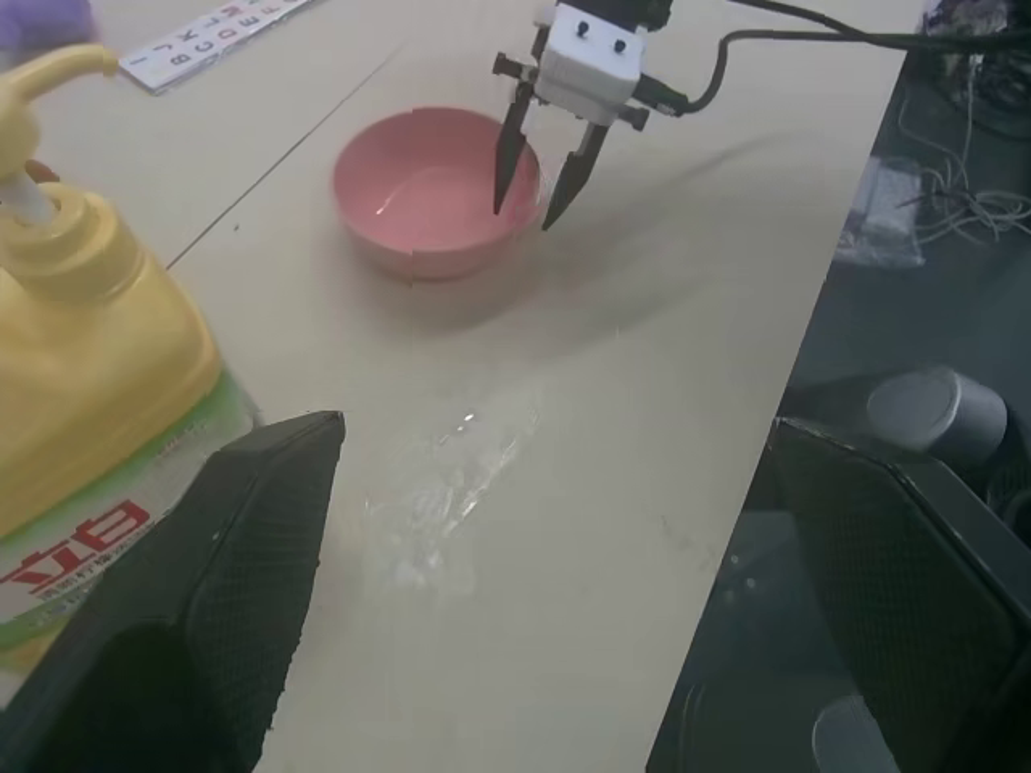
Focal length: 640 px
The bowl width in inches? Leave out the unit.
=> 5.1
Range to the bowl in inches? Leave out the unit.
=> 17.3
